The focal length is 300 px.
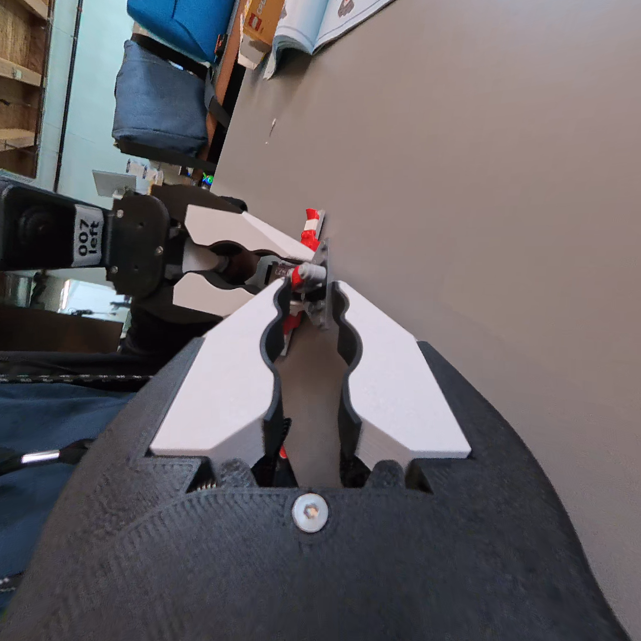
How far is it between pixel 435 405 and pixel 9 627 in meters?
0.08

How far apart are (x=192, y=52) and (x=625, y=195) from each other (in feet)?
4.35

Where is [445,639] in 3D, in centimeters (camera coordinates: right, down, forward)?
(1.6, 4.1, 4.1)

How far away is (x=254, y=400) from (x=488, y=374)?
0.09m

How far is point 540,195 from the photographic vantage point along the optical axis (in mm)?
107

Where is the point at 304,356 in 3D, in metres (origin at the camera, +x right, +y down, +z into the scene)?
(-0.012, 0.026, 0.215)

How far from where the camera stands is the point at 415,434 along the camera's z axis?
0.07 metres

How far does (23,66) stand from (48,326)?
596.6cm

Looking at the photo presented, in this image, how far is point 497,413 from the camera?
0.08m

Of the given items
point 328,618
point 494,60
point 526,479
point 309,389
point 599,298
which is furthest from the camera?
point 309,389

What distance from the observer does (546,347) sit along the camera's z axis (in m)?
0.10

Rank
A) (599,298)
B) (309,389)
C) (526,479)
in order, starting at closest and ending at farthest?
(526,479) < (599,298) < (309,389)

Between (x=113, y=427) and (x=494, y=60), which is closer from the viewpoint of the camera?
(x=113, y=427)

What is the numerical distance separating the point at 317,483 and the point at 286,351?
94mm

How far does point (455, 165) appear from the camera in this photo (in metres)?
0.14

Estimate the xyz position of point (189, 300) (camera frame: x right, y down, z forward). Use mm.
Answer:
(-92, -14, 204)

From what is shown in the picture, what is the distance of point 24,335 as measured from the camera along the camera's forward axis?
188.8 centimetres

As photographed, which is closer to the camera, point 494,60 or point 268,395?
point 268,395

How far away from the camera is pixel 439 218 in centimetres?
13.9

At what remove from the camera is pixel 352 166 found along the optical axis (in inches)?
8.06

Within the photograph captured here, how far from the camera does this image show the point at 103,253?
8.34 inches

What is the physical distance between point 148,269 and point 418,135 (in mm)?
191

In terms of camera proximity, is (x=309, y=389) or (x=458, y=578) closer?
(x=458, y=578)
